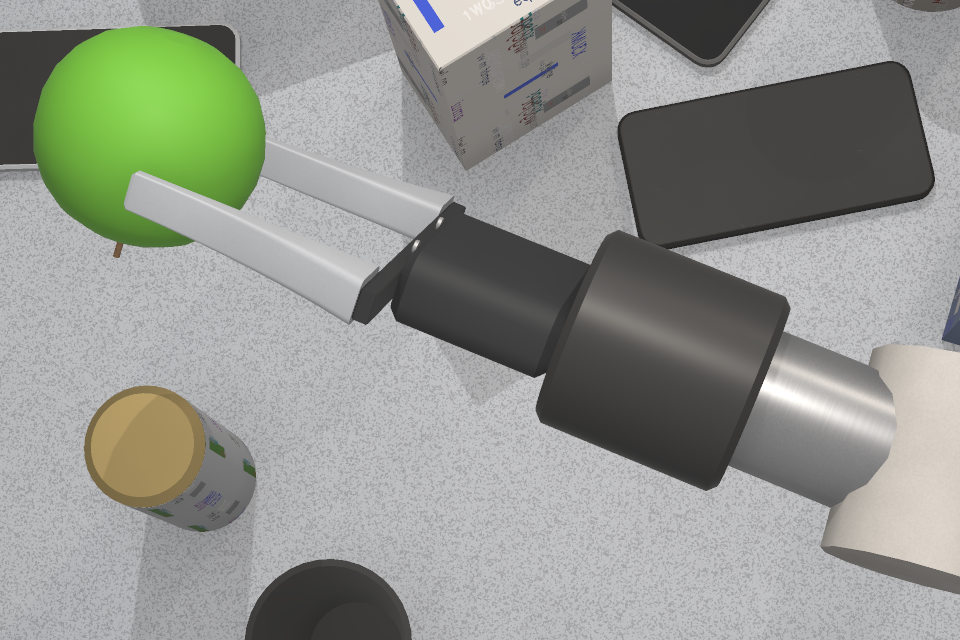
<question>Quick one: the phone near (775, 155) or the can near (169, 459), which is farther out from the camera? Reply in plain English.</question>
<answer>Seen from the camera, of the can near (169, 459) and the phone near (775, 155) the further one is the phone.</answer>
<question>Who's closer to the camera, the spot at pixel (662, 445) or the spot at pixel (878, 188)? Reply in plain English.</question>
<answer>When the spot at pixel (662, 445) and the spot at pixel (878, 188) are compared by distance to the camera, the closer is the spot at pixel (662, 445).</answer>
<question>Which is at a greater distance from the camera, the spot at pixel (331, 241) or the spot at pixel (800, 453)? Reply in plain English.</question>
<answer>Seen from the camera, of the spot at pixel (331, 241) and the spot at pixel (800, 453) the further one is the spot at pixel (331, 241).</answer>
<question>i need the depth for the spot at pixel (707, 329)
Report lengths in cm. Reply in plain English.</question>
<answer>From where the picture was taken, the spot at pixel (707, 329) is about 67.2 cm away.</answer>
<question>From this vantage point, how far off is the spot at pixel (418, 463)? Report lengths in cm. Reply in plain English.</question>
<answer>The spot at pixel (418, 463) is at a depth of 98.1 cm.</answer>
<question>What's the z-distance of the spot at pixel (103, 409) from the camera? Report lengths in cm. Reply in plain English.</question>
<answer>As far as I can tell, the spot at pixel (103, 409) is 86.1 cm from the camera.</answer>
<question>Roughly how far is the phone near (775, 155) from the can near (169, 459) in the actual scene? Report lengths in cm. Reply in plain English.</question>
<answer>Between the phone near (775, 155) and the can near (169, 459), the distance is 34.3 cm.</answer>
